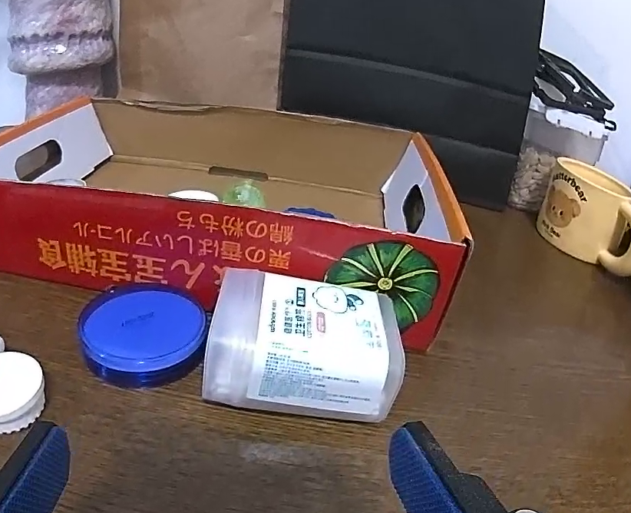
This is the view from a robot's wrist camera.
From where this photo was taken, how far away is the spot at pixel (x=485, y=400)?
Options: 23.3 centimetres | 40.0 centimetres | 13.5 centimetres | 68.9 centimetres
=> 23.3 centimetres
Tell me the distance between the camera and the spot at pixel (x=91, y=495).
Options: 23.1 centimetres | 14.9 centimetres | 9.6 centimetres
=> 14.9 centimetres
Work out how far the spot at pixel (x=147, y=252) is from the camera's viewpoint.
Options: 15.3 centimetres | 59.7 centimetres | 37.9 centimetres | 24.1 centimetres
=> 24.1 centimetres
What's the range from the camera to the spot at pixel (x=23, y=87)?
Options: 18.6 centimetres | 10.6 centimetres | 32.4 centimetres | 56.5 centimetres
=> 56.5 centimetres
Which is farther away in this picture, the spot at pixel (x=274, y=163) or the spot at pixel (x=374, y=398)?
Options: the spot at pixel (x=374, y=398) | the spot at pixel (x=274, y=163)
=> the spot at pixel (x=274, y=163)
Judging from the image, how far is the spot at pixel (x=91, y=495) from the spot at pixel (x=485, y=400)?
Options: 19.6 centimetres | 42.2 centimetres
=> 19.6 centimetres
